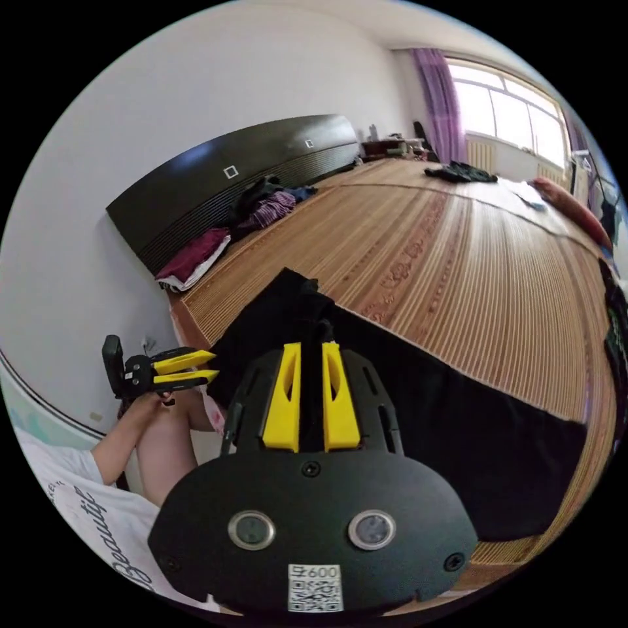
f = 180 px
In this image, the depth of the spot at (446, 358) is roughly 26.4 cm.
Relative to the camera, the spot at (253, 224) sits at a depth of 83.1 cm.
From where the picture was taken, the spot at (155, 338) is about 114.6 cm away.
The spot at (396, 235) is at a depth of 49.4 cm.
From the spot at (253, 224) to the spot at (281, 424) it is 97.3 cm.
Ranking the spot at (281, 205) and the spot at (302, 239) by depth, the farther comes out as the spot at (281, 205).
